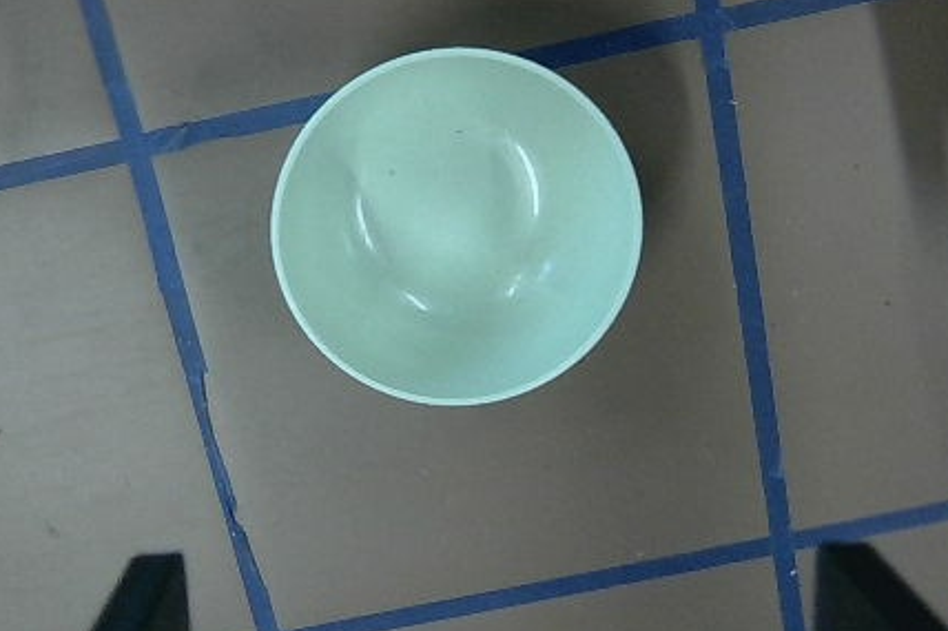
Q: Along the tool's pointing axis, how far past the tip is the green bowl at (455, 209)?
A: In the gripper's forward direction, the gap from the tips to the green bowl at (455, 209) measures 272 millimeters.
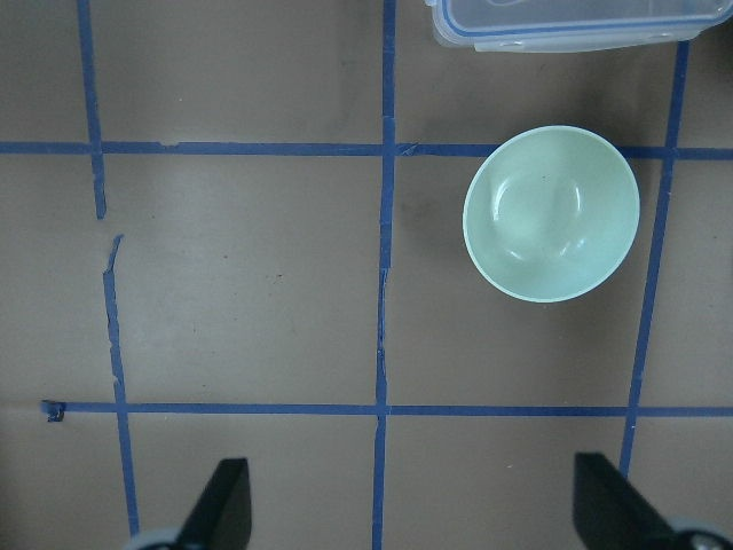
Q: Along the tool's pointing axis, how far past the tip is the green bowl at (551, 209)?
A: In the gripper's forward direction, the gap from the tips to the green bowl at (551, 209) measures 307 millimeters.
